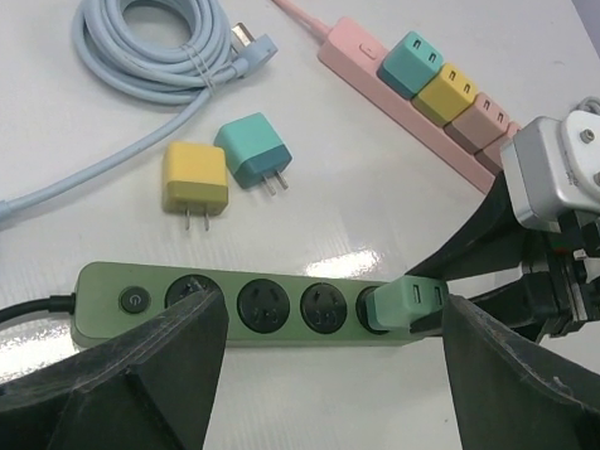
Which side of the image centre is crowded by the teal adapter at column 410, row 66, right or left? Right
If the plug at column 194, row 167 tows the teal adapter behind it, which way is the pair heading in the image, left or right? Left
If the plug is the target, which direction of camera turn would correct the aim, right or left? Left
